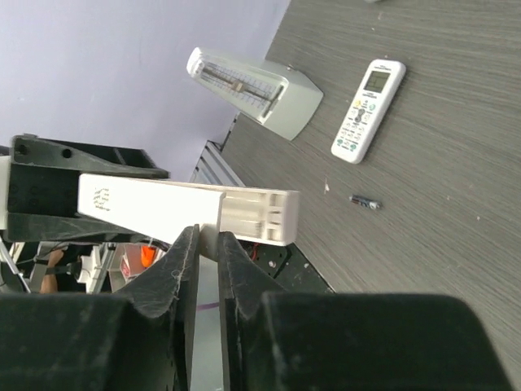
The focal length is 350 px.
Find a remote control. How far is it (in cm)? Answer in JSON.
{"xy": [382, 79], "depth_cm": 43.1}
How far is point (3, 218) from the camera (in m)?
0.264
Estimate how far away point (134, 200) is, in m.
0.207
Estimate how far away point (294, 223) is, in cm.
18.8
